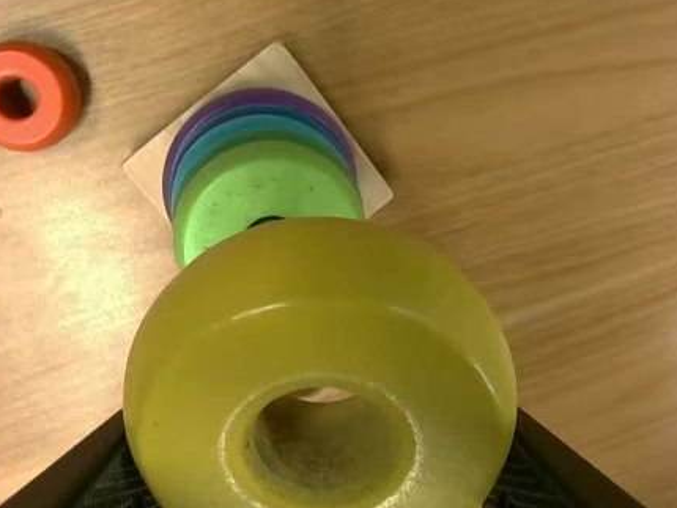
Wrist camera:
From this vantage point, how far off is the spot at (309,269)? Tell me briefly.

Approximately 6.8 cm.

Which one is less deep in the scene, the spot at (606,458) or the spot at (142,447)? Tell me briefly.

The spot at (142,447) is in front.

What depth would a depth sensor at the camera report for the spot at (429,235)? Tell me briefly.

Somewhere near 30.0 cm.

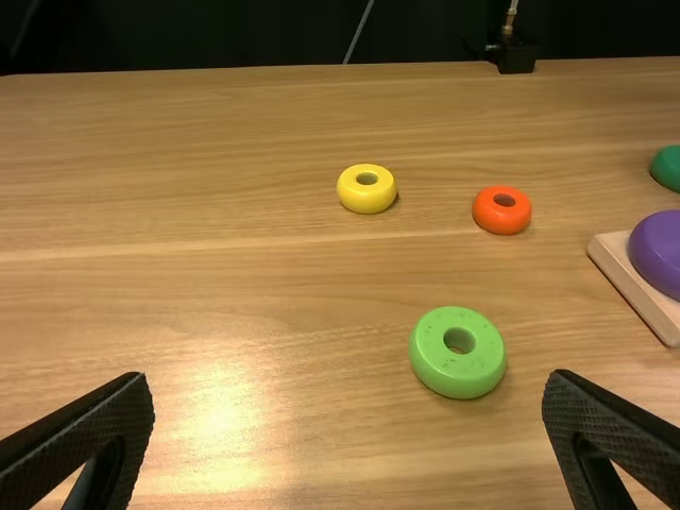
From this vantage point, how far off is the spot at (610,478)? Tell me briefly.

Approximately 6.5 cm.

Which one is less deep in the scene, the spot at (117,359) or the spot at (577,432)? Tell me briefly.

The spot at (577,432) is in front.

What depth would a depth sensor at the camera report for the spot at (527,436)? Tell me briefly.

Somewhere near 20.6 cm.

